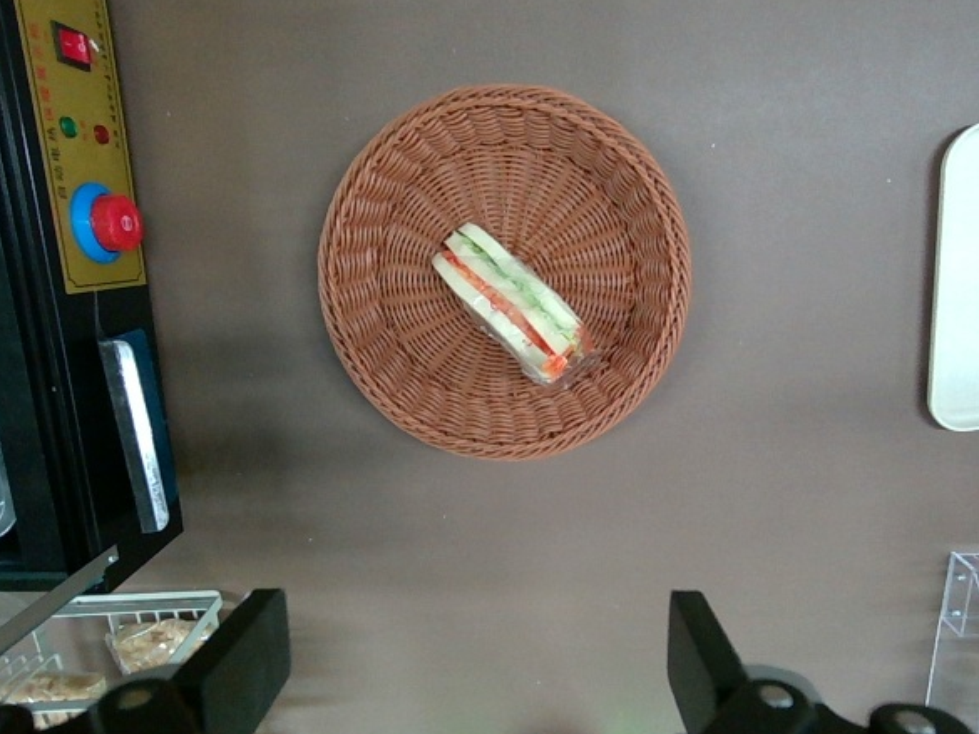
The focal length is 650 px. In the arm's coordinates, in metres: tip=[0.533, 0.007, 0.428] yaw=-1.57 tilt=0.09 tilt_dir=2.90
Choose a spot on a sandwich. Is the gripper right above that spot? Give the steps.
Sandwich: at (511, 301)
Going straight down, the gripper lands at: (521, 359)
Error right in the image ~ -0.008 m
Error up in the image ~ 0.038 m
Image right, in the arm's axes = (cos(yaw), sin(yaw)) = (cos(-1.57), sin(-1.57)) = (0.001, -1.000)
Image up, in the arm's axes = (-sin(yaw), cos(yaw)) = (1.000, 0.001)
Move = error right * image right + error up * image up = -0.008 * (0.001, -1.000) + 0.038 * (1.000, 0.001) = (0.038, 0.008) m
Goal = tip + move = (0.533, 0.007) + (0.038, 0.008) = (0.571, 0.015) m
Distance to move = sqrt(0.038**2 + 0.008**2) = 0.039 m
Lined up (within 0.02 m)? 0.039 >= 0.02, so no
